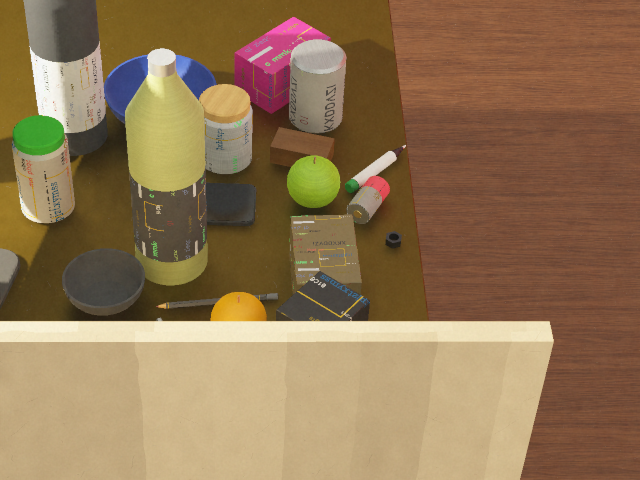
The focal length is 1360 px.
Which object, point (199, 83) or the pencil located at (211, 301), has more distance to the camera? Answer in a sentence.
Point (199, 83) is deeper.
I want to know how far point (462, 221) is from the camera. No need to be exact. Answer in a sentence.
The camera is 10 feet from point (462, 221).
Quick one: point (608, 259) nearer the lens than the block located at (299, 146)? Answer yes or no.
no
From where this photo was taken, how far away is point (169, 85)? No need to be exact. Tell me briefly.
Estimated at 5 feet.
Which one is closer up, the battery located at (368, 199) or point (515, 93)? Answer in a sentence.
That would be the battery located at (368, 199).
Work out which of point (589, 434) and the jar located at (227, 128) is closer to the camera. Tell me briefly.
the jar located at (227, 128)
